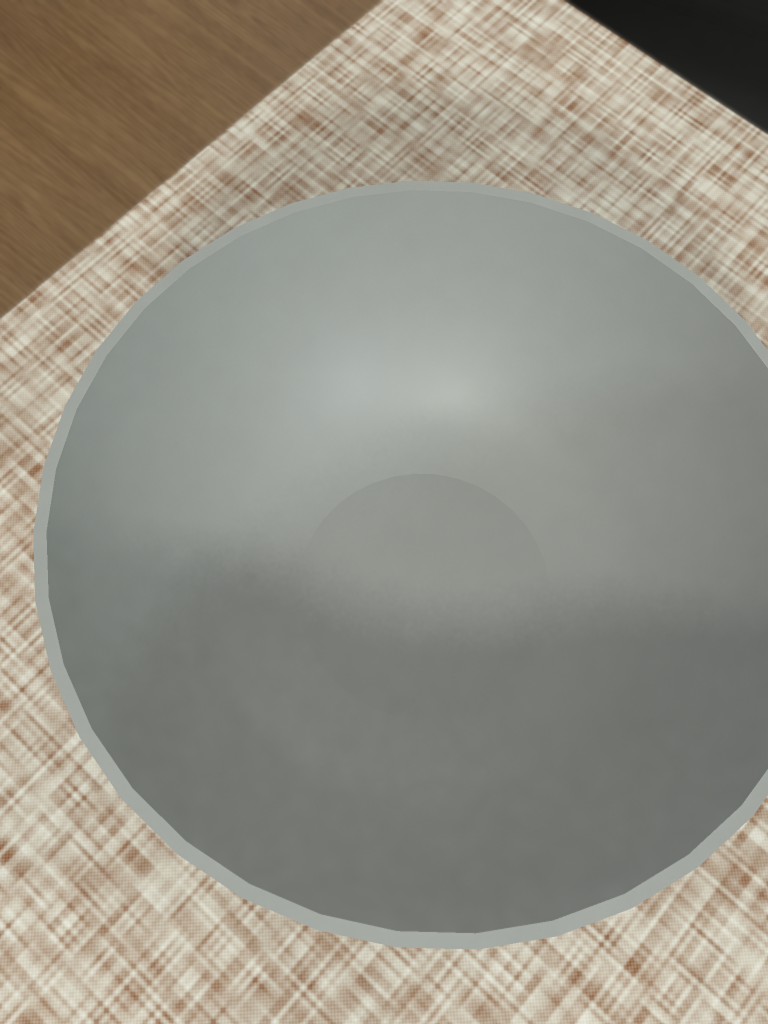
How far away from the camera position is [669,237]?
341 mm

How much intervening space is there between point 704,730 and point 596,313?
0.380 feet

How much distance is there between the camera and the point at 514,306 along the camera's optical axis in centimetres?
28.5

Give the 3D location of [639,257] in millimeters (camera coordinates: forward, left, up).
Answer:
(256, -66, 66)

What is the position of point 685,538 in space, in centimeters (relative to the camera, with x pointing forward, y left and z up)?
(27.3, -8.4, -0.7)

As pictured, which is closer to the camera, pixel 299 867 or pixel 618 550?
pixel 299 867

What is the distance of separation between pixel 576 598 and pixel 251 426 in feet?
0.355

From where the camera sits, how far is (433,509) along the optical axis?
0.301m

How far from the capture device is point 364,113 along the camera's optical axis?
1.173ft

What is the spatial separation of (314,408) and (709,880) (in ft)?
0.572

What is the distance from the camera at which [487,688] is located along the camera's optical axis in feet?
0.926

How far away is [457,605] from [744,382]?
10.1cm

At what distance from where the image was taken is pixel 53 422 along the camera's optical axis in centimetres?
31.3

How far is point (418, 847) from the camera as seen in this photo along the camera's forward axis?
24.3 centimetres

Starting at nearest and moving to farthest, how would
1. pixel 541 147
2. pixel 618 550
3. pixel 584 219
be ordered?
pixel 584 219 < pixel 618 550 < pixel 541 147

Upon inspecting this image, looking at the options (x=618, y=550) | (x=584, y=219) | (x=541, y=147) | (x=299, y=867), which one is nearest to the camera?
(x=299, y=867)

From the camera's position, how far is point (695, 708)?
0.816ft

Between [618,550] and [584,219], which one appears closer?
[584,219]

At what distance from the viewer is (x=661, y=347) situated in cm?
26.8

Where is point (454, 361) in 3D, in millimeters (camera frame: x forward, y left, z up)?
(298, -21, 46)

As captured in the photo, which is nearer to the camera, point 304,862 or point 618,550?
point 304,862

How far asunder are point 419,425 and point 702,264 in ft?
0.389

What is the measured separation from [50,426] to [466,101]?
190 millimetres
